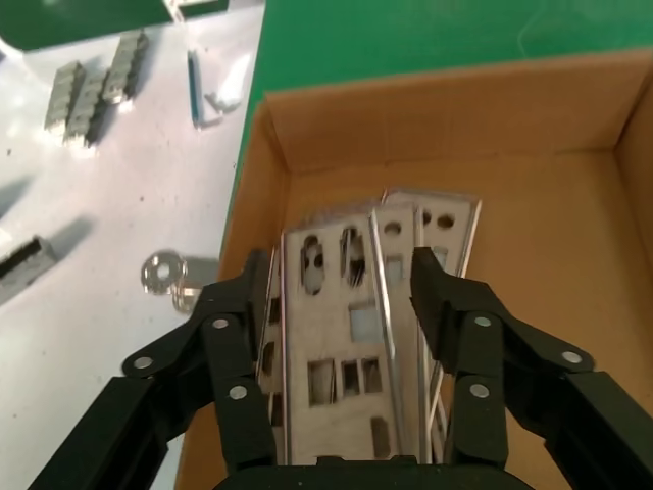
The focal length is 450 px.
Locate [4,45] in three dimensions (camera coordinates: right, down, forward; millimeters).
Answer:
(-482, -299, 644)

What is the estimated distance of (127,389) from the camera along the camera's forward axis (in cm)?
9.4

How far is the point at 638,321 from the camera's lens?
7.31 inches

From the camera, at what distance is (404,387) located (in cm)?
16.9

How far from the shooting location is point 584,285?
197mm

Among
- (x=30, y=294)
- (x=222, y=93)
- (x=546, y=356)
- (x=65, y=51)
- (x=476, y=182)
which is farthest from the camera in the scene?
(x=65, y=51)

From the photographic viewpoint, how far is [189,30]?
576mm

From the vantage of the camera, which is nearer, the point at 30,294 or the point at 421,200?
the point at 421,200

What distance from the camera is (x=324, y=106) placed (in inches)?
8.73

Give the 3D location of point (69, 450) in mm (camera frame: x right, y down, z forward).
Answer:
(-47, 38, 78)

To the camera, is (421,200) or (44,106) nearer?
(421,200)

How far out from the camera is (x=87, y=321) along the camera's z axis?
38.4cm

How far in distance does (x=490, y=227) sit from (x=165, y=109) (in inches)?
16.43

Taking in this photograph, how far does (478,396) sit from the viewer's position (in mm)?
91

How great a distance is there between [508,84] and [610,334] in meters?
0.12

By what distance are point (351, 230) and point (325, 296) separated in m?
0.04

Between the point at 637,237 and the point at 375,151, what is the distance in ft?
0.42

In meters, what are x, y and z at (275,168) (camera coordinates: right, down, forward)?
(-0.028, -0.041, 0.240)

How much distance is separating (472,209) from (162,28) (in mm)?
550

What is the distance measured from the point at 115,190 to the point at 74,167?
3.05 inches

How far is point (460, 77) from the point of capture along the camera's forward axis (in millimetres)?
203

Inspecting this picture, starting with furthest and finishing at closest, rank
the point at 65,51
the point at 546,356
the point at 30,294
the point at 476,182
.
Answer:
the point at 65,51 → the point at 30,294 → the point at 476,182 → the point at 546,356

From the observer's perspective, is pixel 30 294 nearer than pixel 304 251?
No
